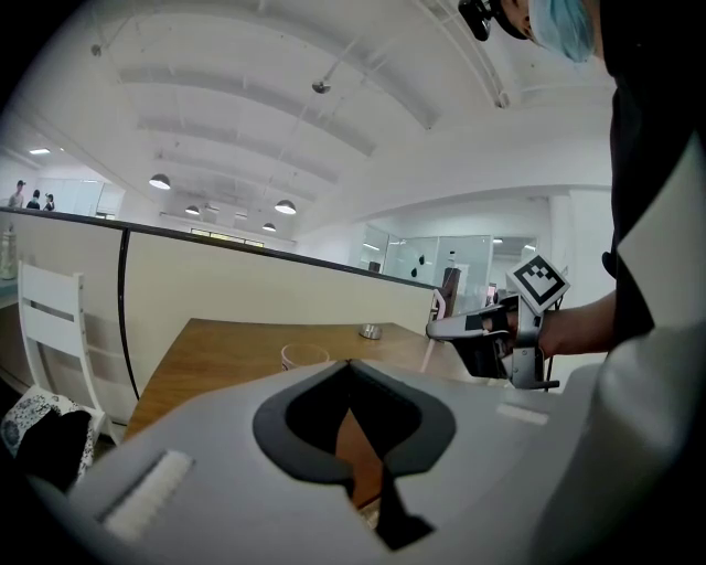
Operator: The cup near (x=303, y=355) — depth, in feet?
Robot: 1 ft
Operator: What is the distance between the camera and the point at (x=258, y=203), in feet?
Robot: 16 ft
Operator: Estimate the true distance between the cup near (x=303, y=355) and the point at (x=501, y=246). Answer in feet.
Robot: 16 ft
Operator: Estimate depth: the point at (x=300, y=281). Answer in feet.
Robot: 2 ft
